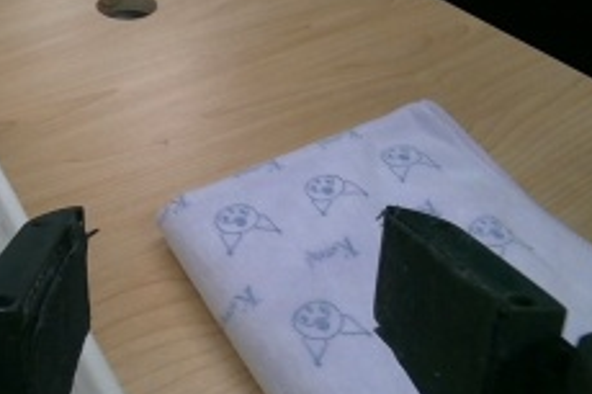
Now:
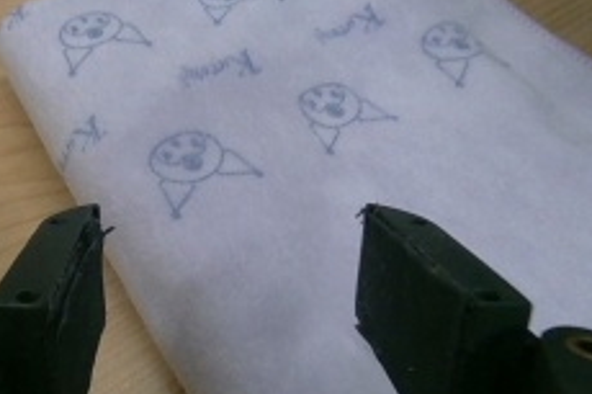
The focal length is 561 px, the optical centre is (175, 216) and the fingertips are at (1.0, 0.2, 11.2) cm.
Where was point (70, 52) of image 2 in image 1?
[226, 237]
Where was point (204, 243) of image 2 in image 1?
[339, 384]
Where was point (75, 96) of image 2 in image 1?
[234, 271]
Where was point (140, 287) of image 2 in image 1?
out of view
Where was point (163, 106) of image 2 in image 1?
[297, 281]
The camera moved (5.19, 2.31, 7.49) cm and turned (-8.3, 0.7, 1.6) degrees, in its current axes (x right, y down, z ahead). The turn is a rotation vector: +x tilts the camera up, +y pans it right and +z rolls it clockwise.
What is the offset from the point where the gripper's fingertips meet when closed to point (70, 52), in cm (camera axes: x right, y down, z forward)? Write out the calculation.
Same point in image 1: (226, 237)
Lens distortion: small
With the camera's turn undone = (226, 237) rotated by (8.3, -0.7, -1.6) degrees = (219, 154)
Disparity in x = 219 - 70 = 149 px
Pixels from centre = 219 - 175 = 44 px
Depth = (focal length * move right - pixels from centre * move ahead) / disparity = (561 * 5.19 - 44 * 7.49) / 149 = (2911.59 - 329.56) / 149 = 2582.03 / 149 = 17.3 cm
Right of the camera = (x - centre x) * depth / focal length = (70 - 175) * 17.3 / 561 = -3.2 cm
Down from the camera = (y - centre y) * depth / focal length = (52 - 216) * 17.3 / 561 = -5.1 cm
From the fingertips = (right, down, depth) - fingertips = (-3.2, -5.1, 17.3) - (1.0, 0.2, 11.2) = (-4.2, -5.3, 6.1) cm
If I closed now, would that point be between the fingertips? no
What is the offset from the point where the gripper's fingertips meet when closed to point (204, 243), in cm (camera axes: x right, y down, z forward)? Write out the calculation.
Same point in image 1: (339, 384)
Lens distortion: small
With the camera's turn undone = (339, 384) rotated by (8.3, -0.7, -1.6) degrees = (330, 294)
Disparity in x = 330 - 204 = 126 px
Pixels from centre = 330 - 175 = 155 px
Depth = (focal length * move right - pixels from centre * move ahead) / disparity = (561 * 5.19 - 155 * 7.49) / 126 = (2911.59 - 1160.95) / 126 = 1750.64 / 126 = 13.9 cm
Right of the camera = (x - centre x) * depth / focal length = (204 - 175) * 13.9 / 561 = 0.7 cm
Down from the camera = (y - centre y) * depth / focal length = (243 - 216) * 13.9 / 561 = 0.7 cm
From the fingertips = (right, down, depth) - fingertips = (0.7, 0.7, 13.9) - (1.0, 0.2, 11.2) = (-0.3, 0.5, 2.7) cm
If I closed now, would that point be between the fingertips? no
